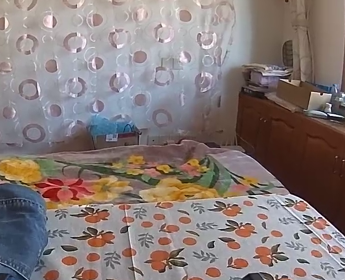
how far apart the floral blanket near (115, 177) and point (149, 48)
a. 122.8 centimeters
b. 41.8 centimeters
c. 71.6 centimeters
a. 122.8 centimeters
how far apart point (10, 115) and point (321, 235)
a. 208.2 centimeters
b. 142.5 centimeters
a. 208.2 centimeters
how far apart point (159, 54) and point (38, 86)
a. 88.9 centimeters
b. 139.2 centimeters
a. 88.9 centimeters
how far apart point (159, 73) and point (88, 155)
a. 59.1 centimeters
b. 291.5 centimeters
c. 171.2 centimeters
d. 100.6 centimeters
d. 100.6 centimeters
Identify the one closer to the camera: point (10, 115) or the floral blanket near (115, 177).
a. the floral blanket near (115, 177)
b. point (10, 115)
a. the floral blanket near (115, 177)
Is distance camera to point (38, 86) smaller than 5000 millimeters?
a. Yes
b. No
a. Yes
